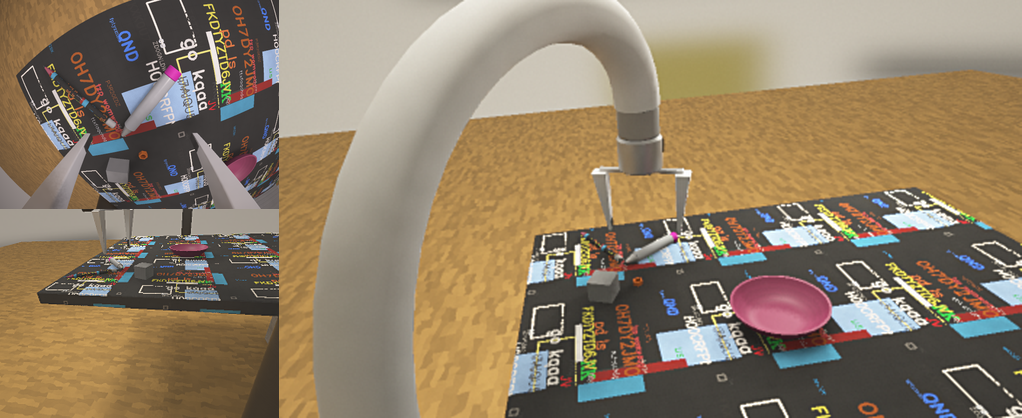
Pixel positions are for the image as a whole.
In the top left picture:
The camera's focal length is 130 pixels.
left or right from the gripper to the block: Left
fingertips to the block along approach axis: 2.2 cm
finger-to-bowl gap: 28.0 cm
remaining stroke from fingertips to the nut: 4.5 cm
